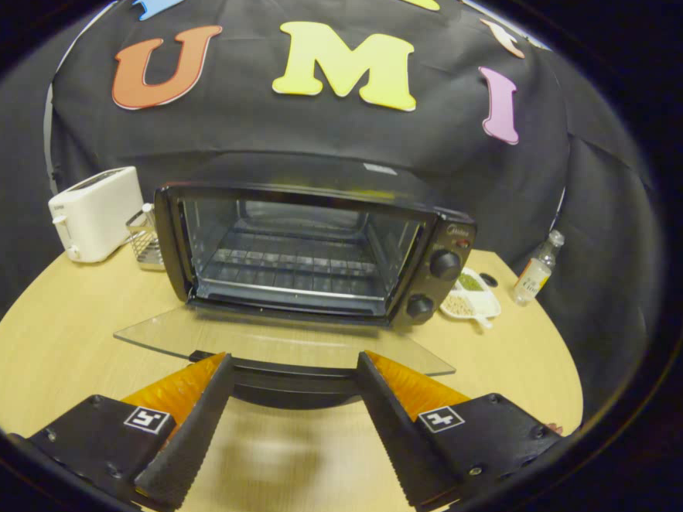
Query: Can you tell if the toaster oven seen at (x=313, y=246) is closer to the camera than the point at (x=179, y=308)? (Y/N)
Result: N
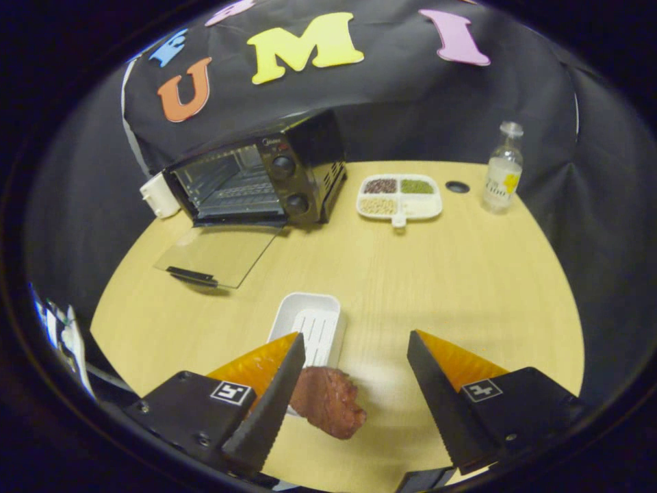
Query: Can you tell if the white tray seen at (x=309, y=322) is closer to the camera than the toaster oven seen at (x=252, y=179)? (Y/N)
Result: Y
